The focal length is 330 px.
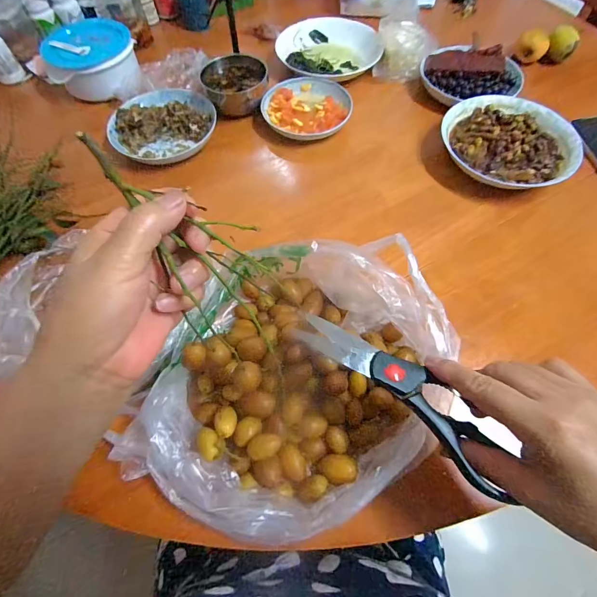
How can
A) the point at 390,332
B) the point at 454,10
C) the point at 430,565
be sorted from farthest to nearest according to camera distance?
the point at 454,10, the point at 430,565, the point at 390,332

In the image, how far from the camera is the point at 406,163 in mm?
527

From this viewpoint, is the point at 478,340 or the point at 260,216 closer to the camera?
the point at 478,340

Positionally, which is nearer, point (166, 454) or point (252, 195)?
point (166, 454)

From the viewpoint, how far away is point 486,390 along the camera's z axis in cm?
22.4

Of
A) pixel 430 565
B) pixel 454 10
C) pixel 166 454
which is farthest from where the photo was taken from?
pixel 454 10

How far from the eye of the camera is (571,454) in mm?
193

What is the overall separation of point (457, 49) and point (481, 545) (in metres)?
1.093

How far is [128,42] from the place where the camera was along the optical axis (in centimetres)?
61.2

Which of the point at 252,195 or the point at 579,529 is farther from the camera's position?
the point at 252,195

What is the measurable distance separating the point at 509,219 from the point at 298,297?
33.4 cm

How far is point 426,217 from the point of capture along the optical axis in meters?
0.480

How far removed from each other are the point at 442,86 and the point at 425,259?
0.359m

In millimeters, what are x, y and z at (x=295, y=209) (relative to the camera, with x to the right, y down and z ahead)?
(-5, -137, 501)

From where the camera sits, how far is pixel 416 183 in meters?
0.505

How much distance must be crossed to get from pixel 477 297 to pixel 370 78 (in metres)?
0.474

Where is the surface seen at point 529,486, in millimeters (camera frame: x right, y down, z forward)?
(143, 115, 213)

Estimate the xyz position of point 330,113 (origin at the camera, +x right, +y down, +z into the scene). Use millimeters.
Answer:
(56, -320, 563)

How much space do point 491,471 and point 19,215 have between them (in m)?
0.595

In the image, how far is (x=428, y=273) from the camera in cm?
44.5

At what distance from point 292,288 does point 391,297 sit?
121 mm

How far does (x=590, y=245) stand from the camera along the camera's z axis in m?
0.437

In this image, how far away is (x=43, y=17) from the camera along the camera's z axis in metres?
0.687
